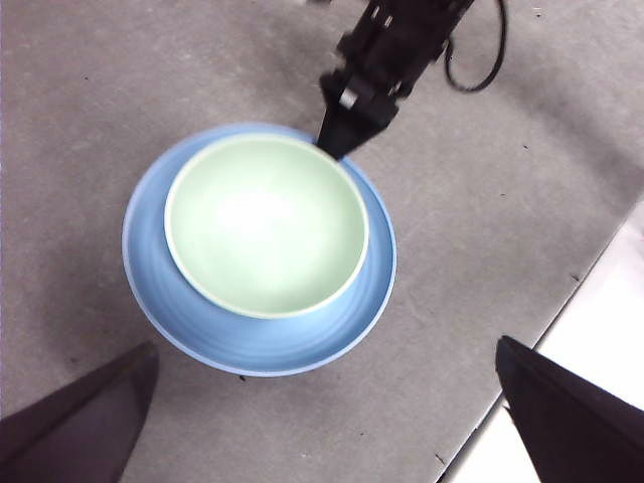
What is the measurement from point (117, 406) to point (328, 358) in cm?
22.5

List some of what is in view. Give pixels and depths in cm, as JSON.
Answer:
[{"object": "plate", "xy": [303, 347], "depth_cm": 32.0}, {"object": "bowl", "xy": [267, 224], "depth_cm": 35.7}]

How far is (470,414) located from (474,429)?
0.011m

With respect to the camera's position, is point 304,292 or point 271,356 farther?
point 304,292

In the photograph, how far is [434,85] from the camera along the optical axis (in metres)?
0.544

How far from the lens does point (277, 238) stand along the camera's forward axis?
35.5 cm

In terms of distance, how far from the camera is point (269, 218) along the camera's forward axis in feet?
1.176

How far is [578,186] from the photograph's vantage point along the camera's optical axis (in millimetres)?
496

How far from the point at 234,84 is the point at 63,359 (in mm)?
320

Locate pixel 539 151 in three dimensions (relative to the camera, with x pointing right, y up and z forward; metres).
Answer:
(0.235, 0.102, 0.514)

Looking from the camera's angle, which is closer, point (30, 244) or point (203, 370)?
point (203, 370)

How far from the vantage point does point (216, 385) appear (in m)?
0.343

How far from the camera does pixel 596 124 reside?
55.1cm

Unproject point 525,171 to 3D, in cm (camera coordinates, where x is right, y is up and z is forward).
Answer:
(21.2, 7.6, 49.6)

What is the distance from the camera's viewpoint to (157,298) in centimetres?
29.6

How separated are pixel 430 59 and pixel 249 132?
149 millimetres

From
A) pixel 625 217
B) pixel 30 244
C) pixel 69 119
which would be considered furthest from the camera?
pixel 625 217

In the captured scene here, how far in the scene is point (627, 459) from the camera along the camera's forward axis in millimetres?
74
